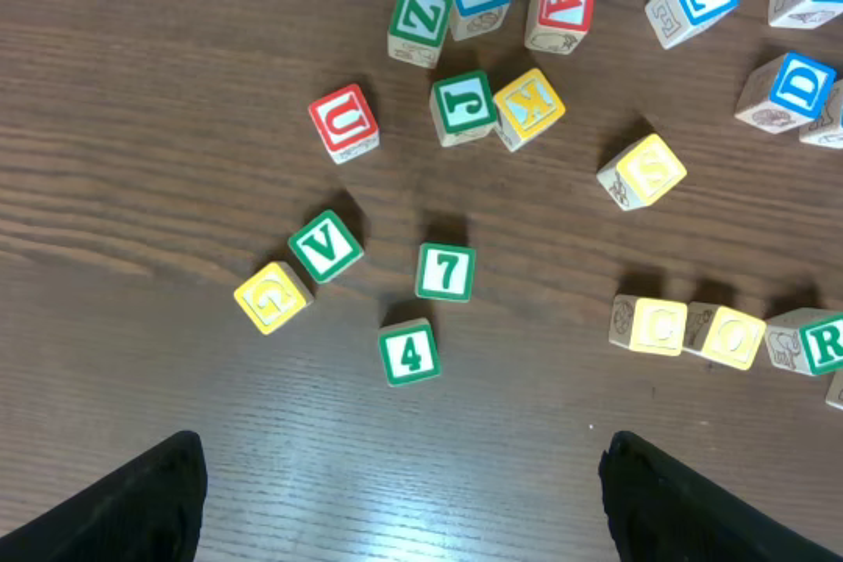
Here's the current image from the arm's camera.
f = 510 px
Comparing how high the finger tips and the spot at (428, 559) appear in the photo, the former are higher.
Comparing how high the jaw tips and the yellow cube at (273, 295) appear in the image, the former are lower.
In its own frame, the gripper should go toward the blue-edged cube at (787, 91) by 21.6 cm right and 4.4 cm up.
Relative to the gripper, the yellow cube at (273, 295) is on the left.
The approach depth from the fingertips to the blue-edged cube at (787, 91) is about 22.8 cm.
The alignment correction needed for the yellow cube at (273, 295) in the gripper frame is 6.9 cm left and 5.8 cm down.
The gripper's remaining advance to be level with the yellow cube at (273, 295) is 17.7 cm.
